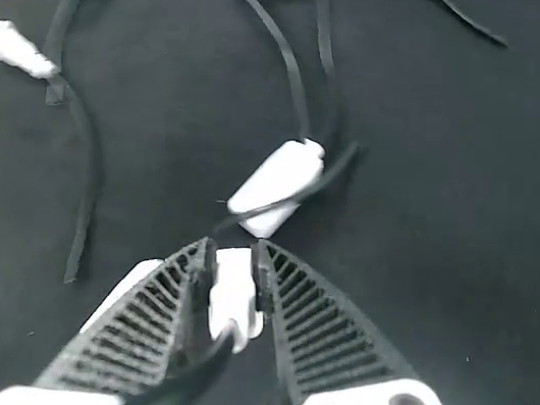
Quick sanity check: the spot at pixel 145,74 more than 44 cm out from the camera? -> No.
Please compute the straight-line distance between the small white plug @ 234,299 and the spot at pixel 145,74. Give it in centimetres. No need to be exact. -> 20 cm.
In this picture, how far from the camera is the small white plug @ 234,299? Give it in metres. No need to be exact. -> 0.12 m.
